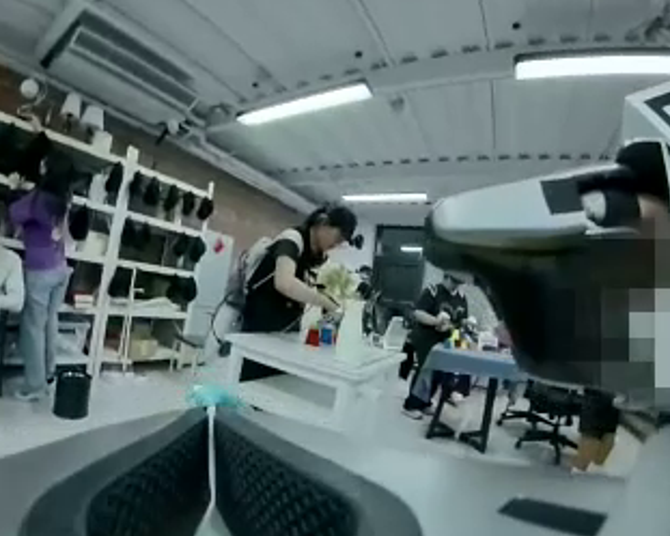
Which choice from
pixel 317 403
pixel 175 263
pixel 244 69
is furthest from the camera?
pixel 175 263

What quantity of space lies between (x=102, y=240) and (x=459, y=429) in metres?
3.74

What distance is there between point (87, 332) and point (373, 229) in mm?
5574

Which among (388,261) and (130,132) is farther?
(388,261)

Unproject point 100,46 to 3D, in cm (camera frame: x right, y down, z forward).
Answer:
(-165.0, -176.4, 173.1)

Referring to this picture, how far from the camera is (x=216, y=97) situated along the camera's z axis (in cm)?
297.5

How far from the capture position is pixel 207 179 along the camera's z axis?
392.4cm

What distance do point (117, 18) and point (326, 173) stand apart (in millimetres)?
3708

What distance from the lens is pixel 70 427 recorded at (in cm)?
133.6

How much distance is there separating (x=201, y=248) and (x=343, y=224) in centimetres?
180.1

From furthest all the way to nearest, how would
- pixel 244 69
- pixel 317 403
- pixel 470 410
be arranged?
pixel 470 410 > pixel 244 69 > pixel 317 403

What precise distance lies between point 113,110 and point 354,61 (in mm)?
2347

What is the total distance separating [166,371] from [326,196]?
13.501ft

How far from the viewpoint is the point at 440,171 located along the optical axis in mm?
4488

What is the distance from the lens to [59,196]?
52.57 inches

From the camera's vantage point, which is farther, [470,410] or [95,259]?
[470,410]

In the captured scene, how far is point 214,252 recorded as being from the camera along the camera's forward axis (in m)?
3.34

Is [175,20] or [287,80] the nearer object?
[175,20]

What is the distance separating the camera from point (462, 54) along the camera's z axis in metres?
2.35

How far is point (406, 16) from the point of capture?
2.02 metres

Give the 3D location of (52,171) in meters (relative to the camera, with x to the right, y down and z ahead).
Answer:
(-1.479, -0.543, 1.263)

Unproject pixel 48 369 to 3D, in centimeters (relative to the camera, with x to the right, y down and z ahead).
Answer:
(-181.0, 72.9, 153.6)

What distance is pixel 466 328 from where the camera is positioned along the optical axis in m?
3.29
